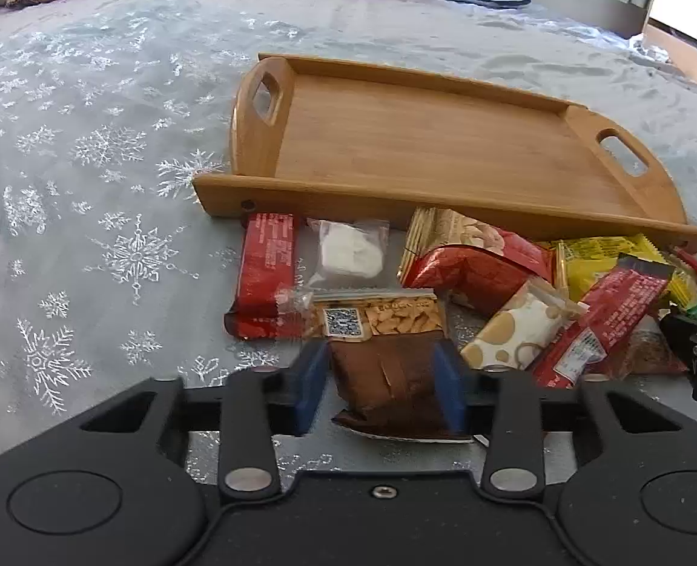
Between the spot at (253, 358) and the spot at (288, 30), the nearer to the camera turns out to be the spot at (253, 358).
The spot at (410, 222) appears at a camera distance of 0.23 m.
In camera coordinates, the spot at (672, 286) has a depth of 0.21 m.
